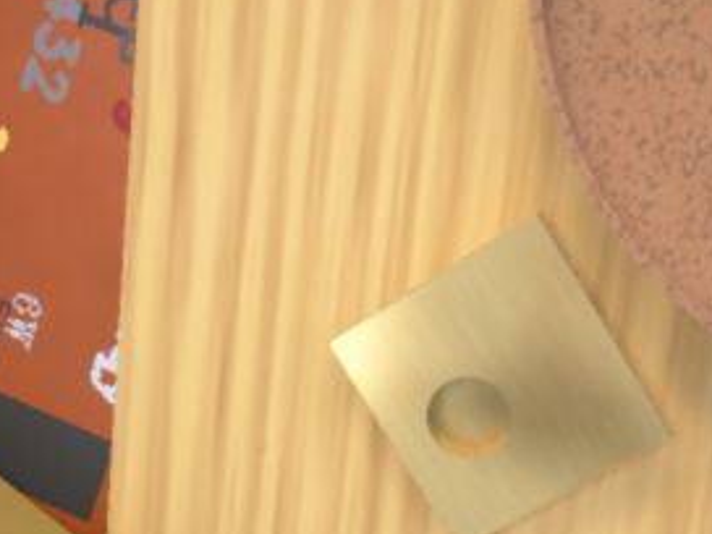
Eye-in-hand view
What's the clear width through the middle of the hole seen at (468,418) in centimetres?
2.1 centimeters
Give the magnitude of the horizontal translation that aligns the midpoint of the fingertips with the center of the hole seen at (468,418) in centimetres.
2.0 centimeters
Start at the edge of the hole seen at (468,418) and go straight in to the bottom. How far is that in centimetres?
0.9 centimeters
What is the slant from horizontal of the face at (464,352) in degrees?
0 deg
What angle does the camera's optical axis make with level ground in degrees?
77 deg
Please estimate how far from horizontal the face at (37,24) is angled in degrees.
0 deg
